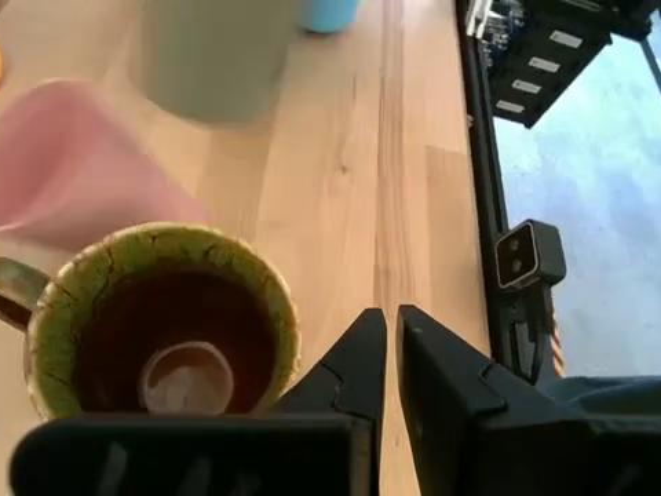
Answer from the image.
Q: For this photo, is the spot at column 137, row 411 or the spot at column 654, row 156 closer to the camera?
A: spot at column 137, row 411
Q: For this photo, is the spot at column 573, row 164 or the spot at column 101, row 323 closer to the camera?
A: spot at column 101, row 323
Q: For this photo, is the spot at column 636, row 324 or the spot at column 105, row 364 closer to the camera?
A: spot at column 105, row 364
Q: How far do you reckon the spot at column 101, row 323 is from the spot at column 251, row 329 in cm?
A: 7
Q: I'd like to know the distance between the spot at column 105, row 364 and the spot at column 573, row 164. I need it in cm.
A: 185
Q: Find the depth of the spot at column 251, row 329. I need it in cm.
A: 24
